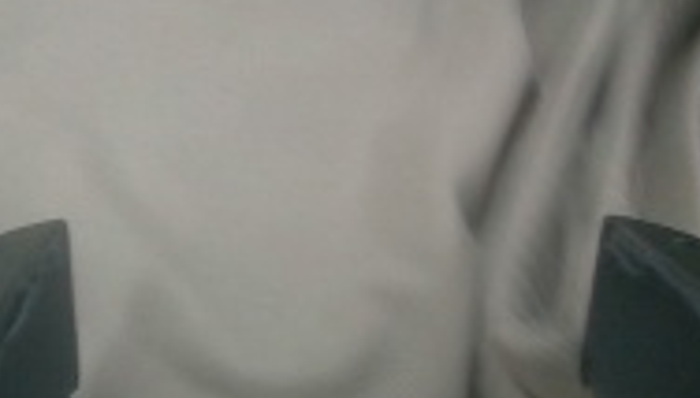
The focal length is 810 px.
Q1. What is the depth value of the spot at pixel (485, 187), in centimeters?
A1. 17.1

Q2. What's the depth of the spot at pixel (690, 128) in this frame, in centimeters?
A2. 17.4

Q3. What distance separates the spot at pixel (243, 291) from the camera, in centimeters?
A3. 14.5

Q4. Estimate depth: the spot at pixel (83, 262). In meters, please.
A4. 0.141

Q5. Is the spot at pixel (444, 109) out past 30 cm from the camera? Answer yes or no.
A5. no

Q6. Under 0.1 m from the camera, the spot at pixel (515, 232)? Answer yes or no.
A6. no

